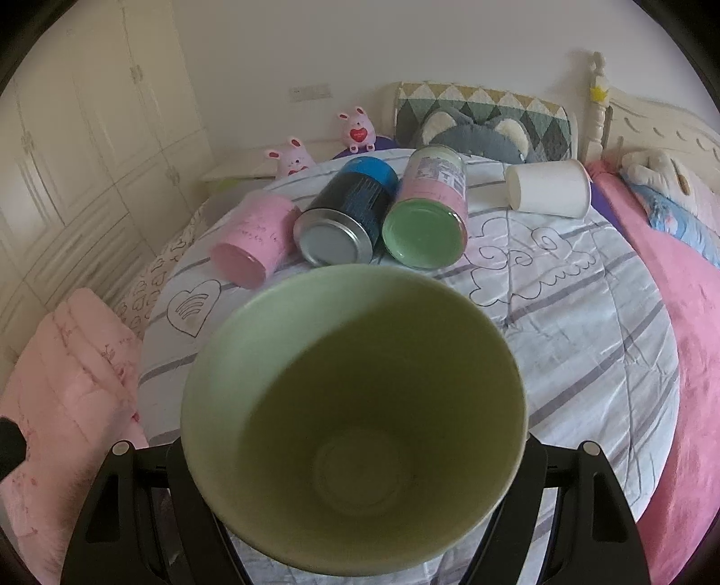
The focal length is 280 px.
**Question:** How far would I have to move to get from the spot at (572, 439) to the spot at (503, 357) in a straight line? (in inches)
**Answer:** about 4.5 in

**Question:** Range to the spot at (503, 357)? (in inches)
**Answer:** about 2.5 in

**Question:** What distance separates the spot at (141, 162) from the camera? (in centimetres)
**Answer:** about 115.3 cm

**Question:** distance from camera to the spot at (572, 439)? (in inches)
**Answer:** about 4.3 in

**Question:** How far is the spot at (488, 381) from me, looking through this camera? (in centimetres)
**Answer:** about 7.0 cm

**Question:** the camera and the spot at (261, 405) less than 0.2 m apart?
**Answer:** yes

